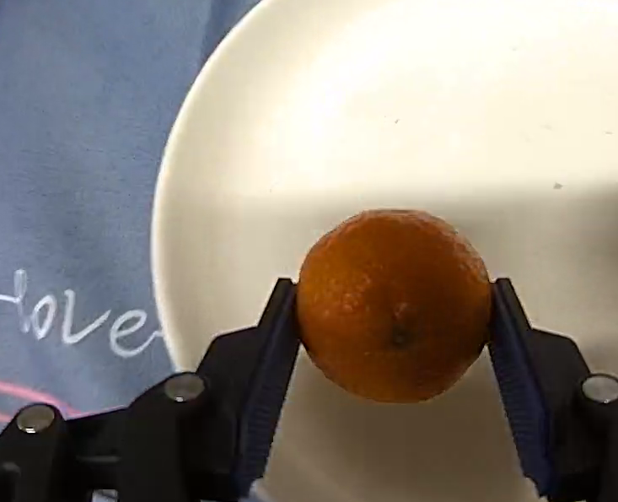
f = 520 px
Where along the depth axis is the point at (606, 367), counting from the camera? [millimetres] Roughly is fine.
151
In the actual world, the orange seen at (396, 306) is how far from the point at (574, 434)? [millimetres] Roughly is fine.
42
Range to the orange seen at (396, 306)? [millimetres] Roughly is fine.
100
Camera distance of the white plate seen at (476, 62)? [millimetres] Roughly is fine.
187
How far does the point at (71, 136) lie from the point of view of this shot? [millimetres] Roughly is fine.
213
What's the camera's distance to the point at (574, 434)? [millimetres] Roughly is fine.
69
